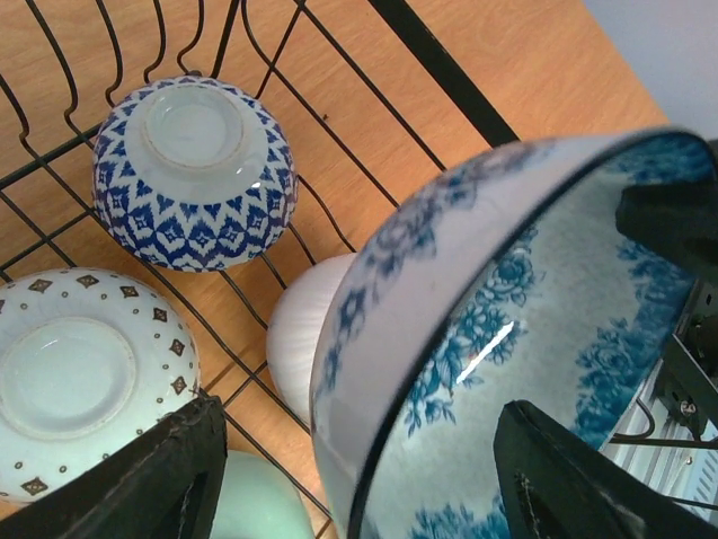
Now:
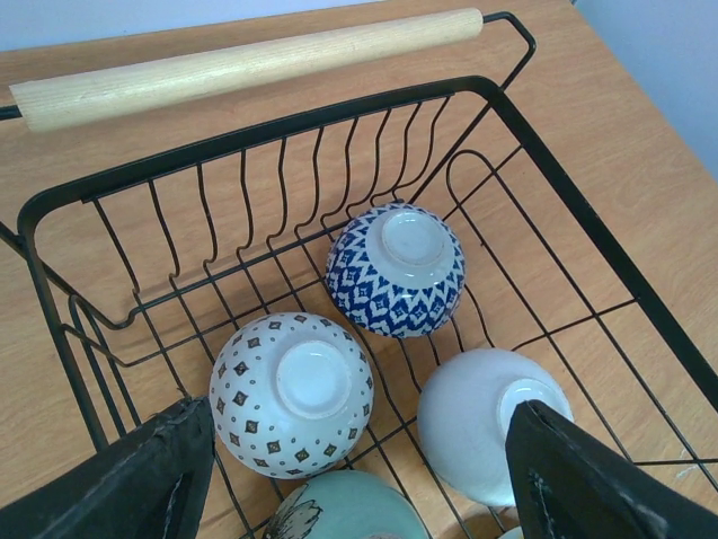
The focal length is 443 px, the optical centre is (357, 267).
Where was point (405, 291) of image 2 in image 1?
[200, 209]
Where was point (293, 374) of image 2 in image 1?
[31, 381]
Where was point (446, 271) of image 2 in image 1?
[258, 167]
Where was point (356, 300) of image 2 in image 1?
[138, 235]
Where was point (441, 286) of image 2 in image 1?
[254, 192]
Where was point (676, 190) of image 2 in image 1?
[543, 16]
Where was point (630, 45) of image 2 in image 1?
out of view
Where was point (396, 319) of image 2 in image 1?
[202, 249]
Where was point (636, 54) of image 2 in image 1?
out of view
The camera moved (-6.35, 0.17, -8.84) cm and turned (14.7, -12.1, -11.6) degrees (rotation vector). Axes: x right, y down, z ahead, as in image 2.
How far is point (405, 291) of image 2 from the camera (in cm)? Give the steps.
Same point in image 1: (200, 209)
Lens distortion: small
With the camera's turn undone = (200, 209) rotated by (-14.7, 12.1, 11.6) degrees = (303, 303)
Disparity in x = 303 - 405 = -102 px
Pixels from centre = 303 - 357 = -54 px
Depth = (focal length × move right - pixels from centre × move ahead) / disparity = (443 × (-6.35) - (-54) × (-8.84)) / (-102) = (-2813.05 - 477.36) / (-102) = -3290.41 / (-102) = 32.3 cm
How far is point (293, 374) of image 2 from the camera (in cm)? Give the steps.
Same point in image 1: (31, 381)
Lens distortion: small
With the camera's turn undone = (31, 381) rotated by (-14.7, 12.1, 11.6) degrees = (113, 430)
Disparity in x = 113 - 293 = -180 px
Pixels from centre = 113 - 357 = -244 px
Depth = (focal length × move right - pixels from centre × move ahead) / disparity = (443 × (-6.35) - (-244) × (-8.84)) / (-180) = (-2813.05 - 2156.96) / (-180) = -4970.01 / (-180) = 27.6 cm
